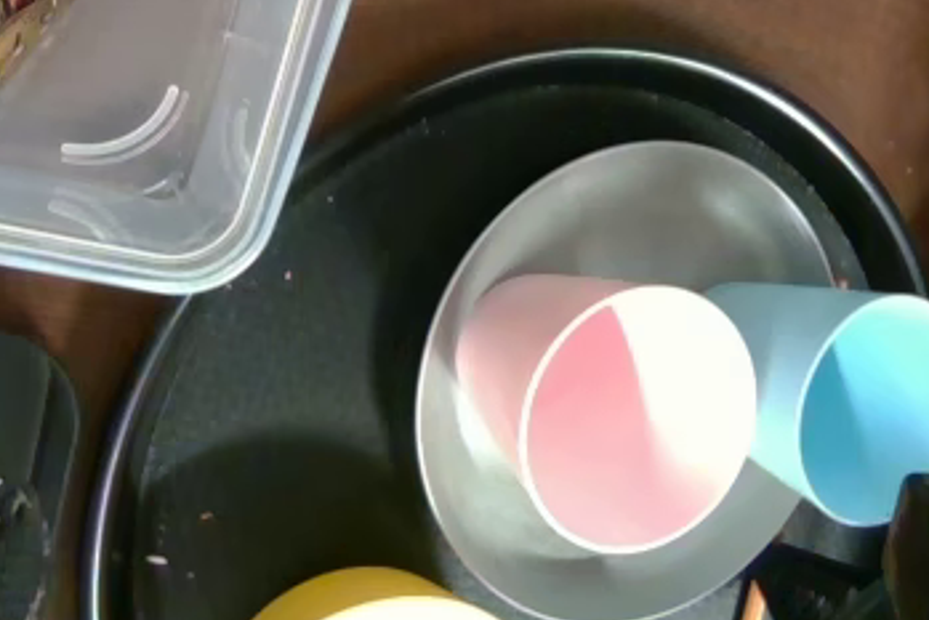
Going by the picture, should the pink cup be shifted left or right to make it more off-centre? right
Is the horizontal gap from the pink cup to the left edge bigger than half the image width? yes
